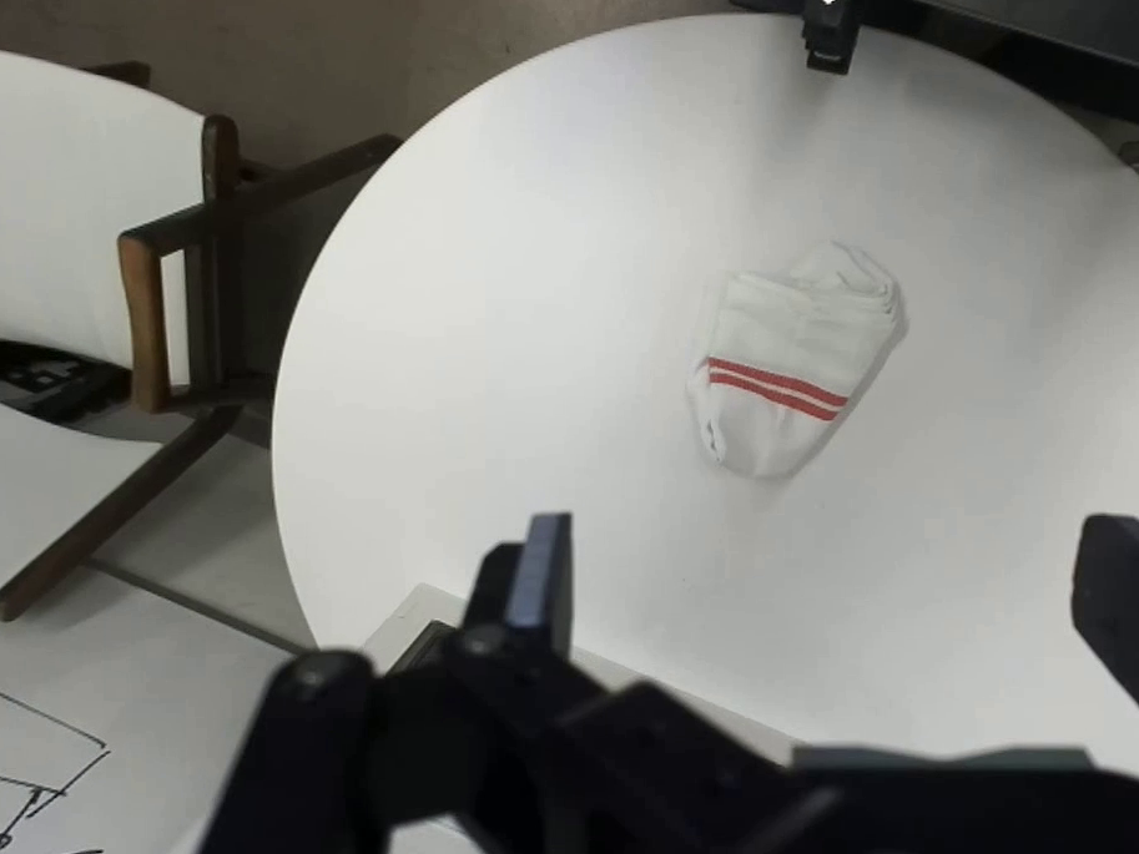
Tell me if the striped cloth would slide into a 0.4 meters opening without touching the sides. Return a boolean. True
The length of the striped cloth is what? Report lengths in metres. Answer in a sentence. End to end, the striped cloth spans about 0.223 meters.
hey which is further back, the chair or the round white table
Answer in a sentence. Seen from the camera, of the chair and the round white table the further one is the chair.
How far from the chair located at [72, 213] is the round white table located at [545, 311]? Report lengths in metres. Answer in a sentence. The chair lies at a distance from the round white table of about 0.941 meters.
